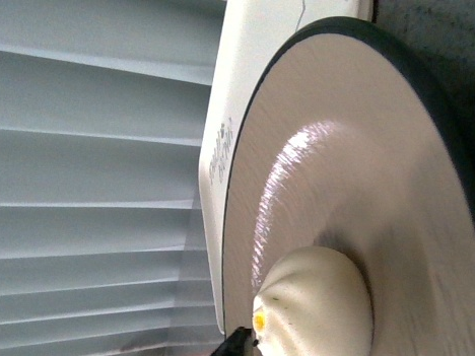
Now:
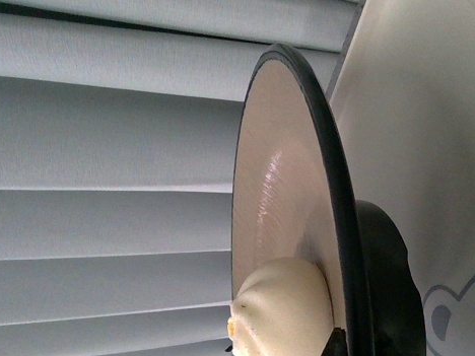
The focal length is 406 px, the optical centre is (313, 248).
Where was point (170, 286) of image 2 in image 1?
[119, 179]
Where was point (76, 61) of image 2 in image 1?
out of view
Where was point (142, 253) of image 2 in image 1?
[94, 130]
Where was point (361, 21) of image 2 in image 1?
out of view
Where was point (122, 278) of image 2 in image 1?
[76, 168]
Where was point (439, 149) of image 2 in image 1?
out of view
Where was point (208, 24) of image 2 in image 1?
out of view
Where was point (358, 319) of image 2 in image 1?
on the gripper
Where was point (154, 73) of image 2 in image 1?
out of view
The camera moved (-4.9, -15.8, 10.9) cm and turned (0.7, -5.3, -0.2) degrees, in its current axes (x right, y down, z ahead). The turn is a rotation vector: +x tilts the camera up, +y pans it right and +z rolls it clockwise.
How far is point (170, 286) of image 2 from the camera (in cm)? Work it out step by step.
In image 1: (119, 179)
Lens distortion: small
Without the rotation = (119, 179) rotated by (-0.7, 5.3, 0.2) degrees = (164, 186)
Parallax in y = 186 - 286 = -100 px
Pixels from centre = 186 - 248 = -62 px
Depth = (focal length * move down - pixels from centre * move ahead) / parallax = (406 * (-15.8) - (-62) * 10.9) / (-100) = (-6414.8 - (-675.8)) / (-100) = -5739 / (-100) = 57.4 cm
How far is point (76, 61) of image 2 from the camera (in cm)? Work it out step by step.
In image 1: out of view, so can't triangulate
Depth by eye: about 26.7 cm
